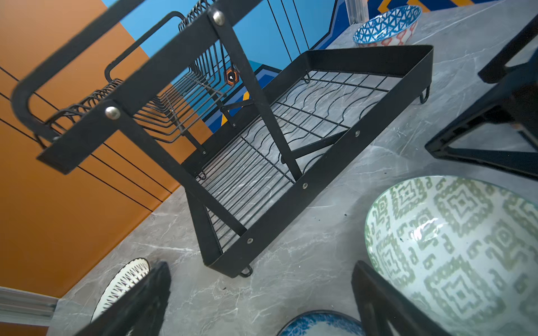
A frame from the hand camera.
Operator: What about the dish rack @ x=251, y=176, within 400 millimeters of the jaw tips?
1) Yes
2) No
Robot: 1)
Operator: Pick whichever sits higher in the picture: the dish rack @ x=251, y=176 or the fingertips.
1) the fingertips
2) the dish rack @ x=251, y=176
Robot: 2)
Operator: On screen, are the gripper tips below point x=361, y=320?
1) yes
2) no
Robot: 2)
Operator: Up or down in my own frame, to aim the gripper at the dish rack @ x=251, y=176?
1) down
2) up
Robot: 1)
